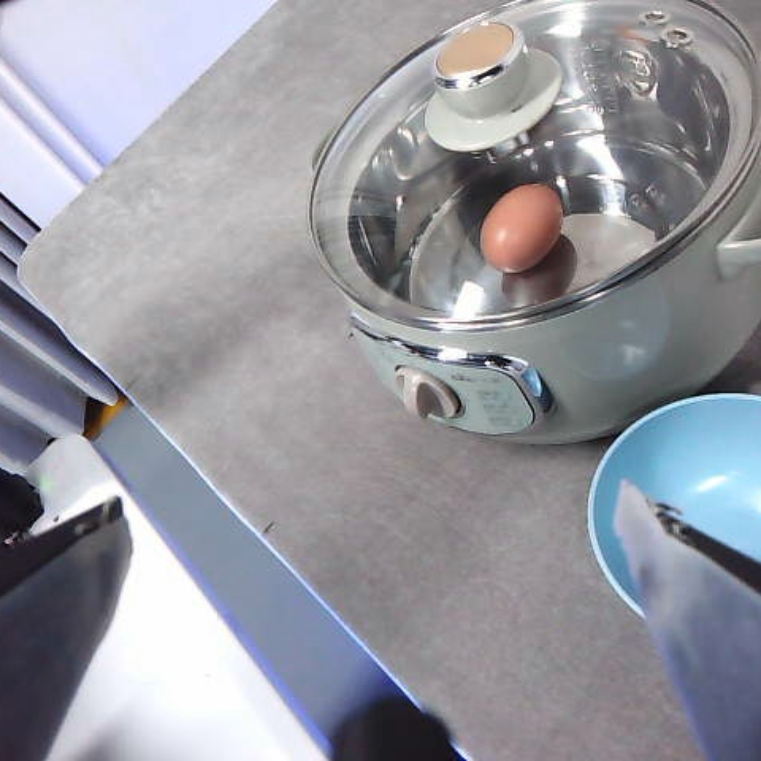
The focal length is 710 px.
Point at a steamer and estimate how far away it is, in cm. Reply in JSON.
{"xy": [655, 357], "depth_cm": 34.4}
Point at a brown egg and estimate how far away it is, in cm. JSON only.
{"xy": [520, 227], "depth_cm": 41.5}
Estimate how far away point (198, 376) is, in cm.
58.5
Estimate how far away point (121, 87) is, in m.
1.400
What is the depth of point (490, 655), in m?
0.377
